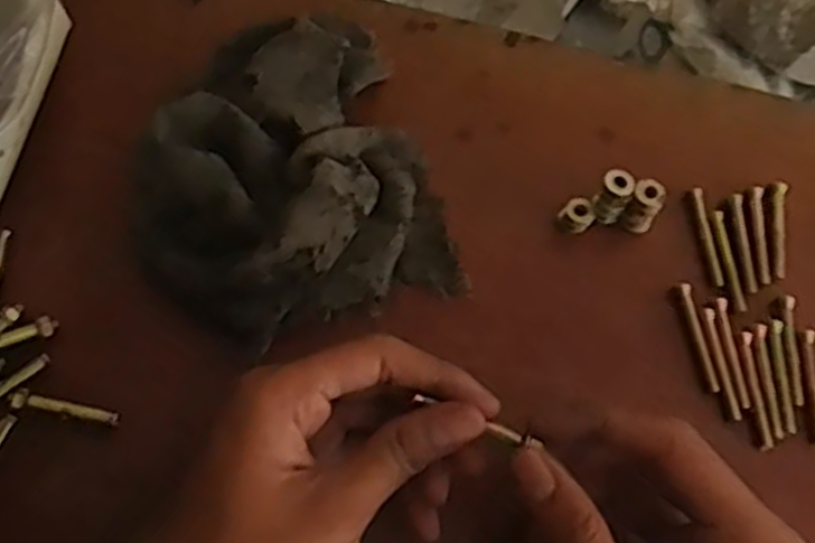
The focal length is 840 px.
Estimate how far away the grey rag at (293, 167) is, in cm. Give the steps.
Edge pixels: (246, 28), (333, 322)
Actual span ≈ 14.3 cm
Apparent span = √((333 - 246)² + (322 - 28)²) = 307 px
Distance from the camera = focal length × actual span / apparent span = 840 × 14.3 / 307 = 39.1 cm
